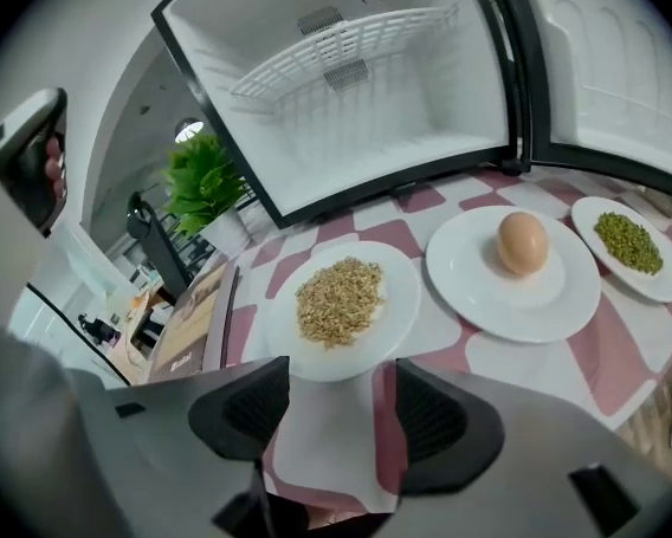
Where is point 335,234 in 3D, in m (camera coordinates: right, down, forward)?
(-0.001, -0.052, 0.269)

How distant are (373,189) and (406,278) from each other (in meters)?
0.166

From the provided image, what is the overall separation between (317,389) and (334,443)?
40 mm

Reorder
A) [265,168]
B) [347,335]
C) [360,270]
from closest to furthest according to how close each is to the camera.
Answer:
[347,335] → [360,270] → [265,168]

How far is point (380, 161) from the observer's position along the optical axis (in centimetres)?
26.5

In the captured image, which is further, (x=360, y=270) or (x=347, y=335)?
(x=360, y=270)

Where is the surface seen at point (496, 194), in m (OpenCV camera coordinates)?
(0.212, -0.102, 0.180)

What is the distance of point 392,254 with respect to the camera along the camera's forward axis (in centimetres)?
17.5

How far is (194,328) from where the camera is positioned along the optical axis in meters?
0.195

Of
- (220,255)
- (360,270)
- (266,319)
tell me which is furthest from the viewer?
(220,255)

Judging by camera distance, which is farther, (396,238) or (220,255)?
(220,255)

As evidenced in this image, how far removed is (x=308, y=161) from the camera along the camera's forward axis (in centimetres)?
40.4

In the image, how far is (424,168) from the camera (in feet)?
0.737

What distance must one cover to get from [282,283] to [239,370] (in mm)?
175

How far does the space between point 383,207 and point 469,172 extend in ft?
0.562

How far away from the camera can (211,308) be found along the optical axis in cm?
20.8

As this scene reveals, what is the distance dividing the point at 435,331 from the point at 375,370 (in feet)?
0.165

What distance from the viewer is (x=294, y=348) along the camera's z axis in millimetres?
145

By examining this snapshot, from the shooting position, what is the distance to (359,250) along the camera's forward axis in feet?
0.658

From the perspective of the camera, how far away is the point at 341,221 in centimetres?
29.1

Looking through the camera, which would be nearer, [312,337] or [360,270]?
[312,337]

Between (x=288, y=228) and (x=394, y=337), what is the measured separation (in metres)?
0.319

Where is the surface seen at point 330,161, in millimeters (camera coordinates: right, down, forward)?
(-14, -262, 402)
